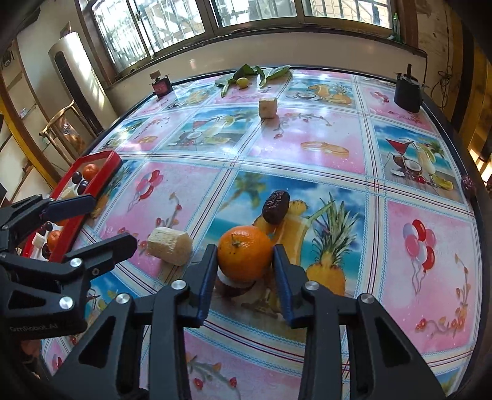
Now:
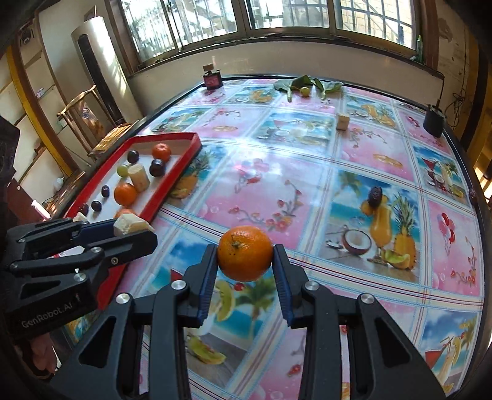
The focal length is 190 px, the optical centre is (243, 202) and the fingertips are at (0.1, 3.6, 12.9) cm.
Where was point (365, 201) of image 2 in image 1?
[261, 215]
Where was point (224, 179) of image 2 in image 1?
[125, 196]
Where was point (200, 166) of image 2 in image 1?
[114, 184]
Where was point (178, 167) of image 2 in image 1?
[91, 188]
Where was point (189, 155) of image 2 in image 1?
[105, 173]
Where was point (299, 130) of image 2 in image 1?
[215, 128]
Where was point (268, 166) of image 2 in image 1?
[162, 177]
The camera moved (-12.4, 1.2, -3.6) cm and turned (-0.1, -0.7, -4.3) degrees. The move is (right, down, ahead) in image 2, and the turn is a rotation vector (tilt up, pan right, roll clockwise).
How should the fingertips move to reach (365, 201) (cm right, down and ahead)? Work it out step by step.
Same point in image 1: (261, 215)
Lens distortion: too large to triangulate
Estimated depth ~ 18.7 cm
Right of the camera ~ 14.1 cm
Down from the camera ~ -0.1 cm
From the fingertips = (right, down, depth) - fingertips = (14.1, -0.1, 18.7) - (0.1, 3.6, 12.9) = (14.0, -3.7, 5.8) cm
Between the fingers? no
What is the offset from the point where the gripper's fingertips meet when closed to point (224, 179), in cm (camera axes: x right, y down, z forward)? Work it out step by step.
Same point in image 1: (125, 196)
Lens distortion: too large to triangulate
Estimated depth ~ 24.8 cm
Right of the camera = (x - centre x) * depth / focal length = (224 - 243) * 24.8 / 190 = -2.5 cm
Down from the camera = (y - centre y) * depth / focal length = (179 - 202) * 24.8 / 190 = -3.0 cm
From the fingertips = (right, down, depth) - fingertips = (-2.5, -3.0, 24.8) - (0.1, 3.6, 12.9) = (-2.6, -6.6, 11.9) cm
Between the fingers? no
